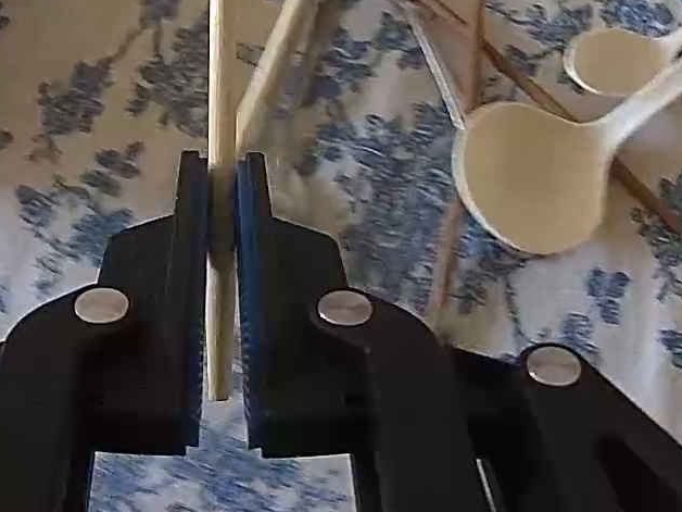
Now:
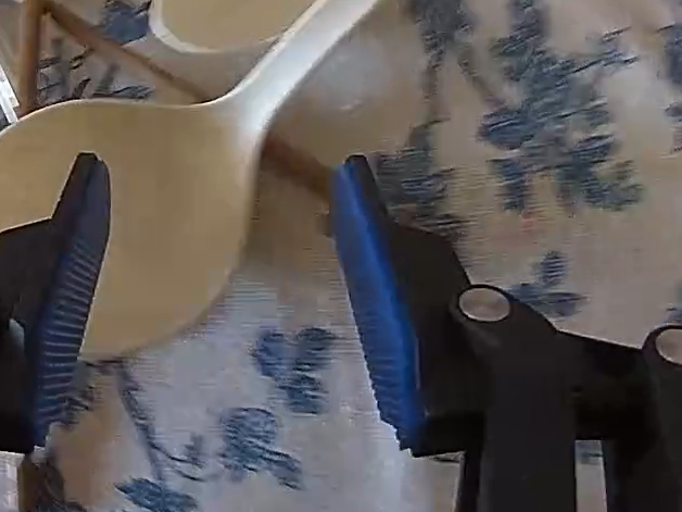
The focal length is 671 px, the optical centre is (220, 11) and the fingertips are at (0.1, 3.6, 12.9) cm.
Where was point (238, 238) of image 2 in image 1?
[598, 210]
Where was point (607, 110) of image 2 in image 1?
out of view
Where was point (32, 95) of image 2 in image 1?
[477, 95]
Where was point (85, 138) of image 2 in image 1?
[526, 126]
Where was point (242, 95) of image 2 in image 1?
[603, 125]
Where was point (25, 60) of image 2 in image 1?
[472, 73]
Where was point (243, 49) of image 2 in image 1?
[611, 97]
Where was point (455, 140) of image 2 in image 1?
out of view
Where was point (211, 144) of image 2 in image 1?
[588, 150]
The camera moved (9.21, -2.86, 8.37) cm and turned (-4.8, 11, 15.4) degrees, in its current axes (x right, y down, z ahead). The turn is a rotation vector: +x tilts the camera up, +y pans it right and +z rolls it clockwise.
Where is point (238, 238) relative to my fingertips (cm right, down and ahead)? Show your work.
In image 1: (598, 210)
Lens distortion: too large to triangulate
Depth ~ 13.1 cm
Right of the camera ~ 0.4 cm
Down from the camera ~ 4.6 cm
Offset = (right, down, depth) - fingertips = (0.4, 4.6, 13.1) - (0.1, 3.6, 12.9) = (0.3, 1.0, 0.2) cm
Between the fingers? yes
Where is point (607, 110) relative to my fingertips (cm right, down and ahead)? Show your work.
In image 1: out of view, so can't triangulate
Depth ~ 14.2 cm
Right of the camera ~ 9.4 cm
Down from the camera ~ 2.4 cm
Offset = (right, down, depth) - fingertips = (9.4, 2.4, 14.2) - (0.1, 3.6, 12.9) = (9.3, -1.2, 1.3) cm
Between the fingers? no
